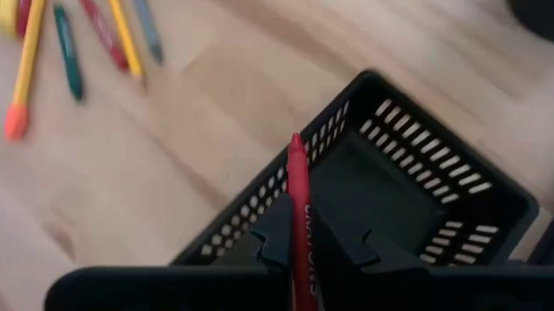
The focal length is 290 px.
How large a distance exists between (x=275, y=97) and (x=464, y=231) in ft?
0.48

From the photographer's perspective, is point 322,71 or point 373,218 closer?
point 373,218

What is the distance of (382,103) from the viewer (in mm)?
165

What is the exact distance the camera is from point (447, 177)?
17.0cm

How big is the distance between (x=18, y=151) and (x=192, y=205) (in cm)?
13.1

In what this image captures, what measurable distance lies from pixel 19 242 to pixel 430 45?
325 millimetres

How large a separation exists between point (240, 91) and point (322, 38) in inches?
3.08

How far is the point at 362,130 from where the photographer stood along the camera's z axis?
0.658 ft

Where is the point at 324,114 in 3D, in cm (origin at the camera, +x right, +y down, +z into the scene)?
(2.5, -2.1, 15.3)

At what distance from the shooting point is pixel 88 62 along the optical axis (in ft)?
0.73

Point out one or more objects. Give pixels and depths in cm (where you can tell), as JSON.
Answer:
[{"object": "bin", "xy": [421, 184], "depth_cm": 19.0}, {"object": "crayon", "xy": [298, 207]}]

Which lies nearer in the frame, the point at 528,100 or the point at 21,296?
the point at 21,296

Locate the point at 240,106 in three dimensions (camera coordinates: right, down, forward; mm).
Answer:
(-27, -36, 213)

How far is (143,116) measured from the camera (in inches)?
8.28

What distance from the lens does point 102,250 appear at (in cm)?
18.6

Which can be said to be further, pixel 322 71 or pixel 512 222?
pixel 322 71

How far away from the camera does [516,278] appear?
0.04 metres

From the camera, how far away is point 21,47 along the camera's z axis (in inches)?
8.83
